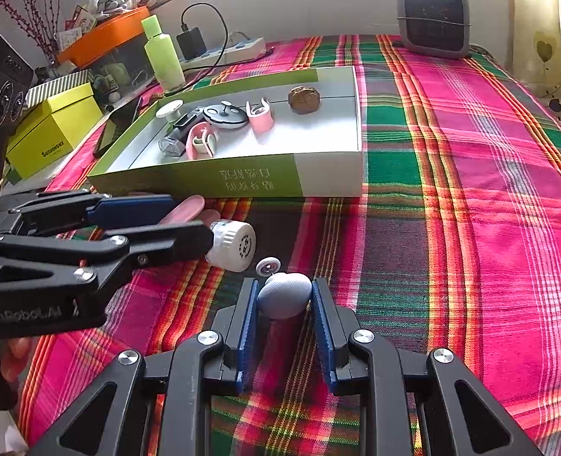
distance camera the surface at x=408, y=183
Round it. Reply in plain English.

The surface at x=408, y=183 is at a depth of 16 centimeters.

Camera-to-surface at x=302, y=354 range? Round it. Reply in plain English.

The distance from the camera to the surface at x=302, y=354 comes out to 11 centimeters.

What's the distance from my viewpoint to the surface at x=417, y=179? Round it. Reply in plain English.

The distance from the camera to the surface at x=417, y=179 is 16 centimeters.

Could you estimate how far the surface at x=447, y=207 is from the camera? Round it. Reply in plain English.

The z-distance from the camera to the surface at x=447, y=207 is 14 centimeters.

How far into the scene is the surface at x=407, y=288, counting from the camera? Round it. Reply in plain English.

The distance between the lens and the surface at x=407, y=288 is 12 centimeters.

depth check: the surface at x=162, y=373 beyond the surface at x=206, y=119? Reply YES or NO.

NO

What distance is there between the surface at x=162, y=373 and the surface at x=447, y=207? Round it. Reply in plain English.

The straight-line distance between the surface at x=162, y=373 and the surface at x=447, y=207 is 17 centimeters.

